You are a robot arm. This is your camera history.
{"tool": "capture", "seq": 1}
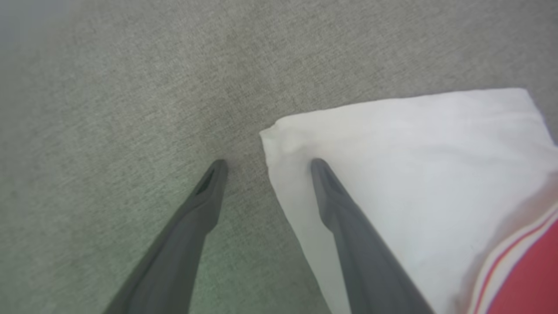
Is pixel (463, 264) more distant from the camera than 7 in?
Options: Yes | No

No

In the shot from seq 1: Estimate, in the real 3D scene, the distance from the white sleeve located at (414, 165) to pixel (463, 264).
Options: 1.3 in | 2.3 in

2.3 in

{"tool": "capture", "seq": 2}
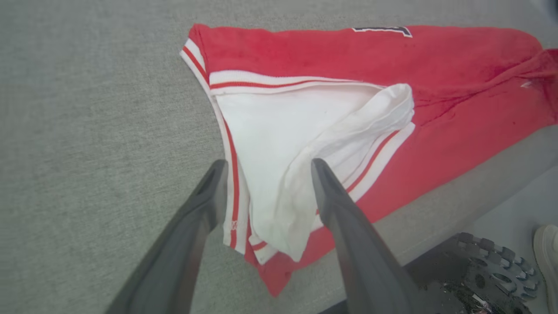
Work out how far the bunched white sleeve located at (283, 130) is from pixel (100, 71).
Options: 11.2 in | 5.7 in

5.7 in

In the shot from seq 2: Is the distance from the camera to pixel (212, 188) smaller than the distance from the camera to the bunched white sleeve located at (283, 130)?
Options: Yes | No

Yes

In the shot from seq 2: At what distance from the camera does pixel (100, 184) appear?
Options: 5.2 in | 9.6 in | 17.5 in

5.2 in

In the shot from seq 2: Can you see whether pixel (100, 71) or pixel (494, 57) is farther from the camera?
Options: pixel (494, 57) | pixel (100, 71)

pixel (494, 57)

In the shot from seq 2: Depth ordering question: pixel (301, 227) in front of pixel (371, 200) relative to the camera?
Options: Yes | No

Yes

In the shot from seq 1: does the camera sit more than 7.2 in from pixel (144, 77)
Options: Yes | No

No

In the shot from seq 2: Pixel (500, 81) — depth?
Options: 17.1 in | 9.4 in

9.4 in

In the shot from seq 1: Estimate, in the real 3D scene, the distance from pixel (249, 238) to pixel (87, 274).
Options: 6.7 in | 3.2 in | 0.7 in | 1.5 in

3.2 in

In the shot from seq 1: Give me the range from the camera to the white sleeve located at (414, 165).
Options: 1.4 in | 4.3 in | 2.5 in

4.3 in

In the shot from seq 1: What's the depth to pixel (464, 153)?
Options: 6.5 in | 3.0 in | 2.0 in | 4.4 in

4.4 in

